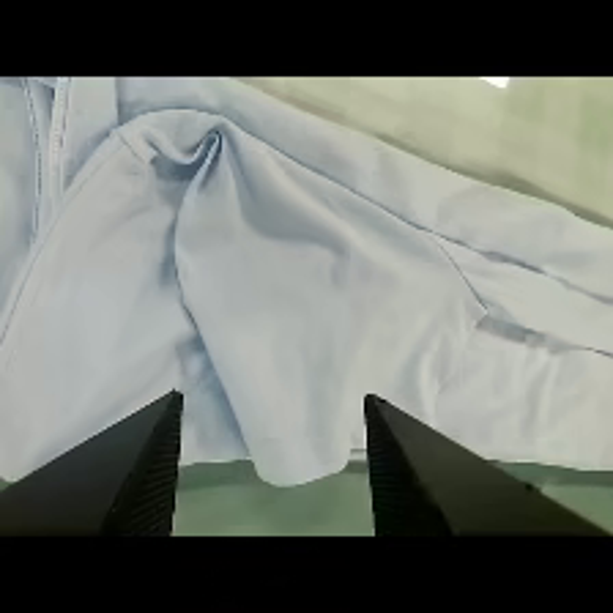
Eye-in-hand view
what is distance between the surface at [67, 425] and the surface at [121, 321]
(in centimetres)
5 centimeters
Say the depth of the surface at [50, 129]. (in centimetres)
28 centimeters
Who's farther from the camera here, the surface at [305, 441] or the surface at [67, 425]?
the surface at [305, 441]
I want to know how far the surface at [121, 321] is from the camera. (in centimetres)
29 centimeters
How far away does the surface at [212, 212] sit from the point where this was shot in centimetres?
32 centimeters
